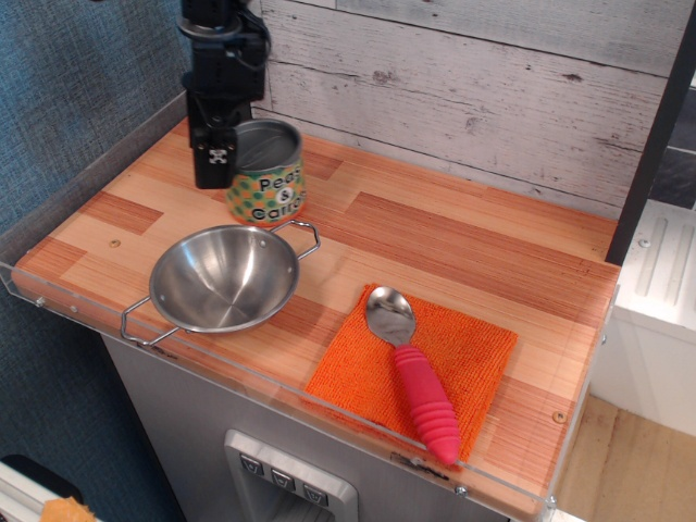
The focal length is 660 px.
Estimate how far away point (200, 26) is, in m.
0.412
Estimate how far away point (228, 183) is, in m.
0.472
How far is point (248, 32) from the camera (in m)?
0.420
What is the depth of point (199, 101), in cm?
43.4
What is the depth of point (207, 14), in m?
0.406
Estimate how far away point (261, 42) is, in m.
0.425
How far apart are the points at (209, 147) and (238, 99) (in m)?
0.038
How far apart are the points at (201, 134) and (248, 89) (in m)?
0.045
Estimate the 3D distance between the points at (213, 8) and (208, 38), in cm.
1.8
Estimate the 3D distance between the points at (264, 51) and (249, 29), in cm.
1.6
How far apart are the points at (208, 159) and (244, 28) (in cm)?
8.7
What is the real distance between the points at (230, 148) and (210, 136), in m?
0.016
